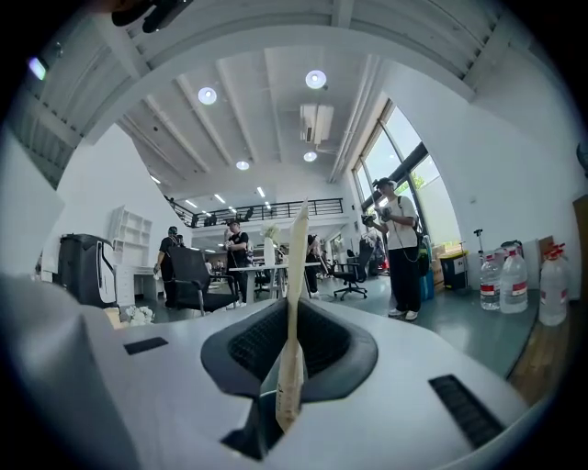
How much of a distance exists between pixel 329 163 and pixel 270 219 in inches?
146.43

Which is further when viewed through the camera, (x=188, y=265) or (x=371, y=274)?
(x=371, y=274)

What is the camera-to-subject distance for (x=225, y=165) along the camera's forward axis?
6.27 m

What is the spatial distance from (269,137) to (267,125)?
570 mm

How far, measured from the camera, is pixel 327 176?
19.540ft

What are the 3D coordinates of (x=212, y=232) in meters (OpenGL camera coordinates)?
(-3.805, 0.018, -5.893)

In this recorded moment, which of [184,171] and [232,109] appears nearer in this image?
[232,109]

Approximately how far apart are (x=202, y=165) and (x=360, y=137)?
6.72m

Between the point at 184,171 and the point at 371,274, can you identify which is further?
the point at 184,171

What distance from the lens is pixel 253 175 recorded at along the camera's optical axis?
248.07 inches

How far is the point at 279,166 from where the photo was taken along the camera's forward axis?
624.0 centimetres

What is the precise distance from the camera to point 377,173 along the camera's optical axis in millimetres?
3690

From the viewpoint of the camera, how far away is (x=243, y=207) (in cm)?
680.8

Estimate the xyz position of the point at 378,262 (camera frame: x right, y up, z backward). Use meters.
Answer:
(2.236, -0.799, -3.347)

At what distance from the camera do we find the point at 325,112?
10.825ft

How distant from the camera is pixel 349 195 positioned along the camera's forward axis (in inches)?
195.27

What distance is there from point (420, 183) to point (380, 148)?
1693 mm

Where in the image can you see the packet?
[291,303]
